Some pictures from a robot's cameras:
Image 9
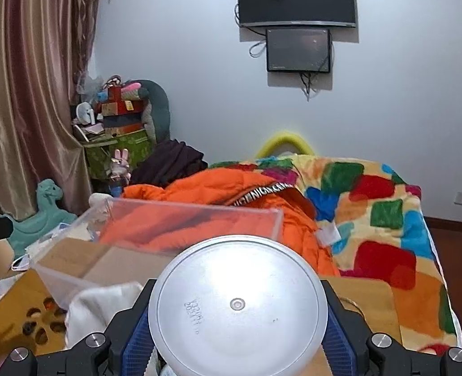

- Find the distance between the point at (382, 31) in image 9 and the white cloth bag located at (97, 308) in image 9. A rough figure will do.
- approx. 1.9 m
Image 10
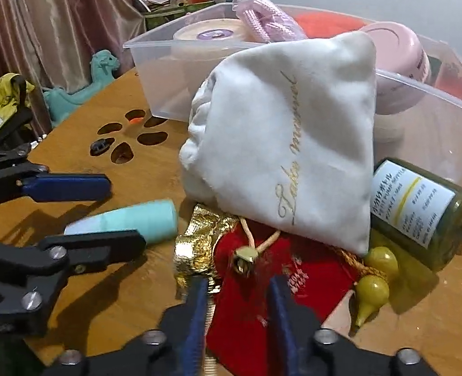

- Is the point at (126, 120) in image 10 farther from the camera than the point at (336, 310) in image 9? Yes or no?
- yes
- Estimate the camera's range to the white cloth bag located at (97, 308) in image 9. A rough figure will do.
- approx. 0.2 m
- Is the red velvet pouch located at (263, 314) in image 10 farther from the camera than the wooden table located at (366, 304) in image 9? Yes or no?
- no
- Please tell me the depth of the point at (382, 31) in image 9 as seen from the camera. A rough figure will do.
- approx. 1.3 m
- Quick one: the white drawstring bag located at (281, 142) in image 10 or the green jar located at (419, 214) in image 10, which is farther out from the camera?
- the white drawstring bag
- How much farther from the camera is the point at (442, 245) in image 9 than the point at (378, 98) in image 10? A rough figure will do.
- 1.3 m
